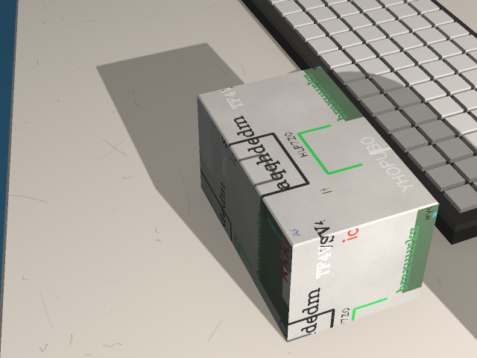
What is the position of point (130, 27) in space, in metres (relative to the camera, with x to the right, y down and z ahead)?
(-0.082, -0.115, 0.625)

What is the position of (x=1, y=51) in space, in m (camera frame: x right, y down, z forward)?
(-0.643, -0.344, 2.225)

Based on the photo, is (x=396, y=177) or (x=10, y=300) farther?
(x=10, y=300)

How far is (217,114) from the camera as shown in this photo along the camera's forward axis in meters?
0.429

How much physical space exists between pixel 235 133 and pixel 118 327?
0.113 metres

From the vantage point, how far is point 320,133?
1.365 feet

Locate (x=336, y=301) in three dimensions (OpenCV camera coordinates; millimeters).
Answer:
(47, 59, 395)

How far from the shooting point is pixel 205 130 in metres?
0.445

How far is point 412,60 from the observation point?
0.563 metres

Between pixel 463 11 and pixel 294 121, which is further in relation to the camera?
pixel 463 11

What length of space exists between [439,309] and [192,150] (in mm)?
183

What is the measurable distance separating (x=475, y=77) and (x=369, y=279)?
0.211 meters

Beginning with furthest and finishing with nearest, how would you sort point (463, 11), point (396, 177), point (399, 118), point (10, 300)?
point (463, 11), point (399, 118), point (10, 300), point (396, 177)

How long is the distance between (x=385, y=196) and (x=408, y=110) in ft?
0.493

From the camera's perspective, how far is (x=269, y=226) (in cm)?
38.1

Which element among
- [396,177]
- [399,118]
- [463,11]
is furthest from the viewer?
[463,11]

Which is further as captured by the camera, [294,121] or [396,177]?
[294,121]

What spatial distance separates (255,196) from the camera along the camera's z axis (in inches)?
15.34

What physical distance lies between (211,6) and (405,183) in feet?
1.026

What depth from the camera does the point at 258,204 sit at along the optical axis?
1.275 ft

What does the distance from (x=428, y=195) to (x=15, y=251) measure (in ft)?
0.731

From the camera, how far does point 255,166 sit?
39.7 centimetres

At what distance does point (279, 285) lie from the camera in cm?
38.8
